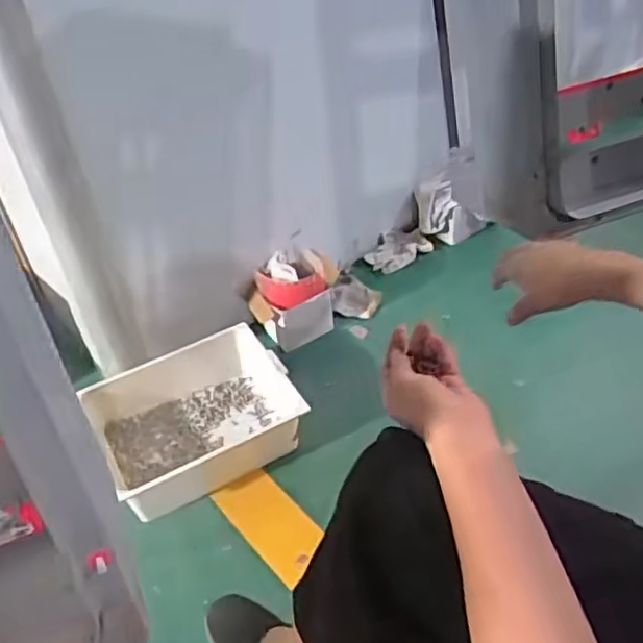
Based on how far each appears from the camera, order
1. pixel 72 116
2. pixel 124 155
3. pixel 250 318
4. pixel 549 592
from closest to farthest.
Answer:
pixel 549 592 < pixel 72 116 < pixel 124 155 < pixel 250 318

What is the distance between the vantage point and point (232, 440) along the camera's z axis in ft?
4.157

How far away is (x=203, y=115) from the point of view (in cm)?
127.0

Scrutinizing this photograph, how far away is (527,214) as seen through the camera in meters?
0.854

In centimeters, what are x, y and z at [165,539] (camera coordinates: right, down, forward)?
(-26.5, 36.9, 113.7)

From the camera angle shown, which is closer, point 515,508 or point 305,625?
point 515,508

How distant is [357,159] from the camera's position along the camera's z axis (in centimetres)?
156.5

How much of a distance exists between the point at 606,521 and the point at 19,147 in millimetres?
1019

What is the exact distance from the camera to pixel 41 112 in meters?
1.075

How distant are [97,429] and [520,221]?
33.56 inches

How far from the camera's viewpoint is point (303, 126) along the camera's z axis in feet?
4.718

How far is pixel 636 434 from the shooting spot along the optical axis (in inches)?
50.60

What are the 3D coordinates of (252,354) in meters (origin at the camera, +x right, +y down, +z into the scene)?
(-0.136, 0.066, 1.329)

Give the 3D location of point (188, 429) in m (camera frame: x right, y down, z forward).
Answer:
(-0.257, 0.209, 1.296)

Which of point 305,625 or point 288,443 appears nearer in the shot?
point 305,625

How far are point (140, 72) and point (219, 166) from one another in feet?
0.921

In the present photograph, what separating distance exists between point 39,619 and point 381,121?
4.161ft

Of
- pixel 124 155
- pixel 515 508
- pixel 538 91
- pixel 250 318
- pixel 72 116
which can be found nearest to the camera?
pixel 515 508

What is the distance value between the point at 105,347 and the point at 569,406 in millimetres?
925

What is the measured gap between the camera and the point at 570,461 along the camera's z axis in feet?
4.193

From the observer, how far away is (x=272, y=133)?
4.621ft

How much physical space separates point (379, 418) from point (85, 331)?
60.8 centimetres

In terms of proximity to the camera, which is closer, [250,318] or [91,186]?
[91,186]
